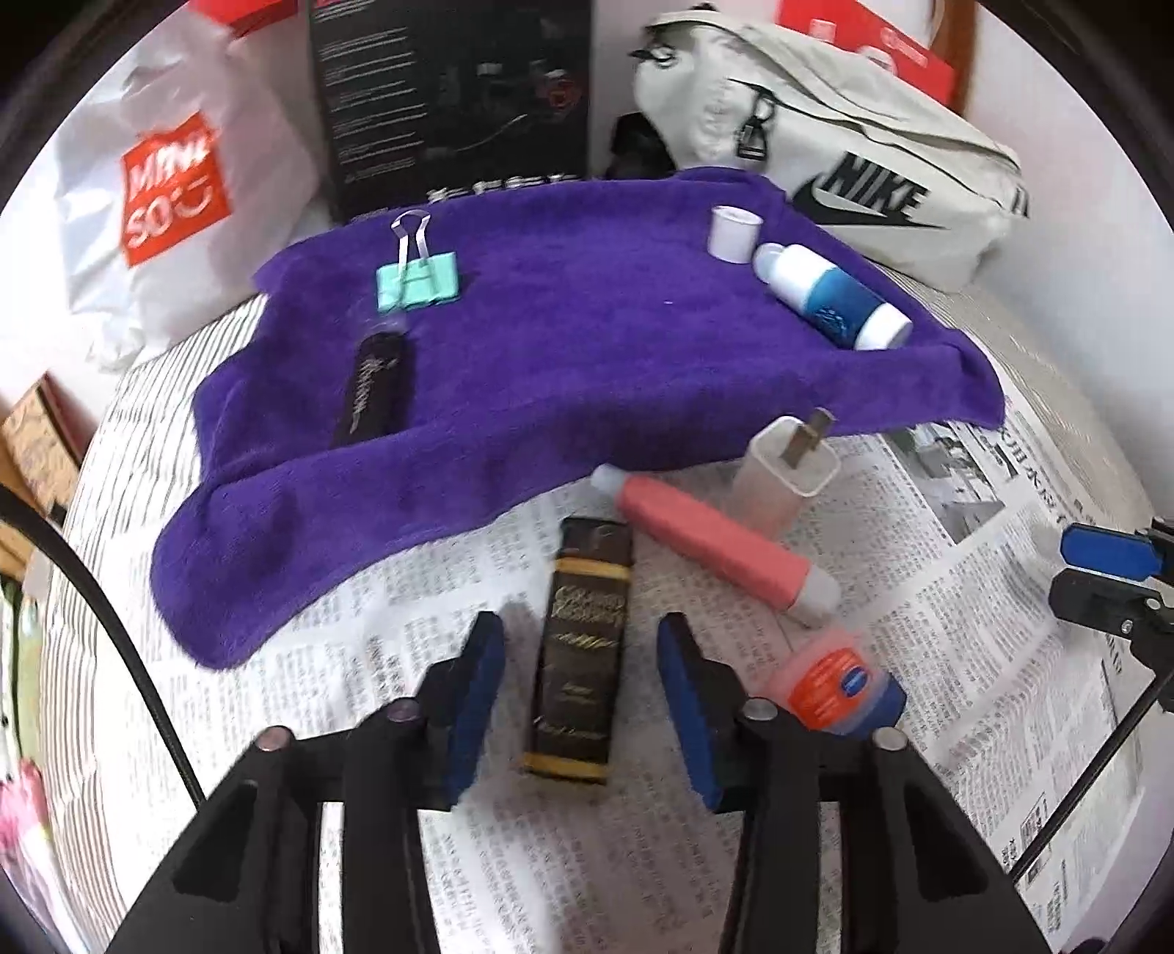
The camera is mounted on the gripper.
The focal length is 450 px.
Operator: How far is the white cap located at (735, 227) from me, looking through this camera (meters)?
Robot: 0.221 m
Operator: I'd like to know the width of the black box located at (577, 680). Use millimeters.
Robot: 21 mm
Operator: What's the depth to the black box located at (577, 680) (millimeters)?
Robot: 110 mm
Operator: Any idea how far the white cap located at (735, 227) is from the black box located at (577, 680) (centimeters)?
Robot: 25.9 cm
